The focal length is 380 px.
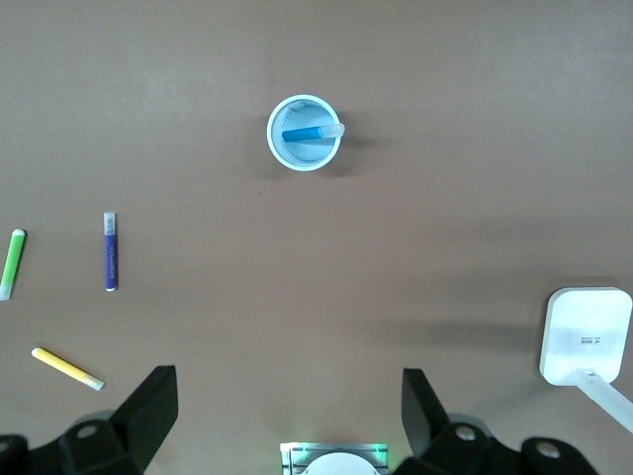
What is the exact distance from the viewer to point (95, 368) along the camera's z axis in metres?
0.680

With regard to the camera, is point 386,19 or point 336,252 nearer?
point 386,19

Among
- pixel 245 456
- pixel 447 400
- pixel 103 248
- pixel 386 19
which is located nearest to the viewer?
pixel 386 19

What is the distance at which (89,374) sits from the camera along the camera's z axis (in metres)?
0.684

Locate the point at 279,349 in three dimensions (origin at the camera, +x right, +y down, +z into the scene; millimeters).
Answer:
(-67, 188, 649)

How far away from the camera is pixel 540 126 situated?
21.00 inches

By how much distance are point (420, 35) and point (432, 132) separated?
12.9cm

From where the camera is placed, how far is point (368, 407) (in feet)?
2.200

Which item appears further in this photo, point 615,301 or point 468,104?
point 615,301

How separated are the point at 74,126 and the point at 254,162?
0.905ft

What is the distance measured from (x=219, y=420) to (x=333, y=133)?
55.2 centimetres

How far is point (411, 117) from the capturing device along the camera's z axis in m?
0.540

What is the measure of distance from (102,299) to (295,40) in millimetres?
516

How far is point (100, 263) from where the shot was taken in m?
0.625

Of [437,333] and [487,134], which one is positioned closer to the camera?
[487,134]

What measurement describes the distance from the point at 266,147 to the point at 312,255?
17.8cm

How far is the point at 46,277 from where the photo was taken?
636 mm

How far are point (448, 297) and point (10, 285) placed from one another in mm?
727

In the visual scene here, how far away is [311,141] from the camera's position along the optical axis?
551 millimetres

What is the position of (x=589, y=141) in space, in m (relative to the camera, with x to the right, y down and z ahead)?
(0.382, -0.138, 0.535)

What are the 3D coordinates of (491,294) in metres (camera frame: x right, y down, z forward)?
(0.272, 0.088, 0.604)

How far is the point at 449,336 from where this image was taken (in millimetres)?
627

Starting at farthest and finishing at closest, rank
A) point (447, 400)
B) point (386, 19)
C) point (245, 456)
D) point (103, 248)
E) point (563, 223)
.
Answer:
point (245, 456) > point (447, 400) > point (103, 248) > point (563, 223) > point (386, 19)
